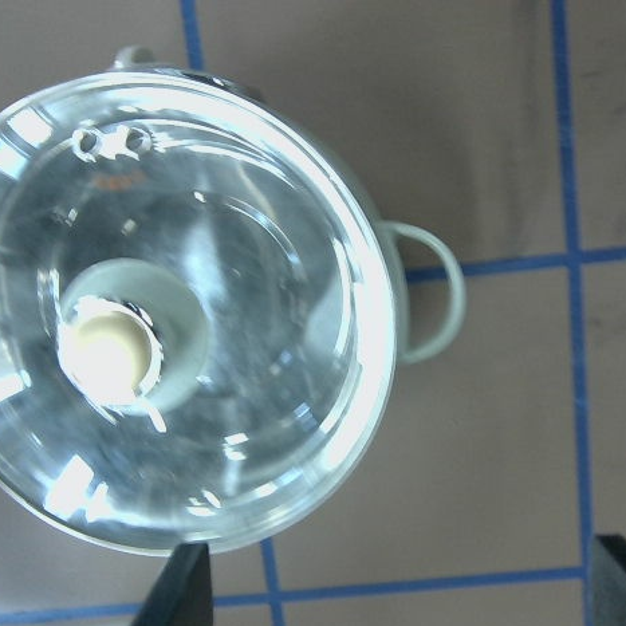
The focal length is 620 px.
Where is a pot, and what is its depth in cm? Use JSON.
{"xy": [99, 361], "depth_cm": 27.7}
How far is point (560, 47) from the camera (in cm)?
41.6
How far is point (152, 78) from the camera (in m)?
0.30
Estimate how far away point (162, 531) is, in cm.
34.6
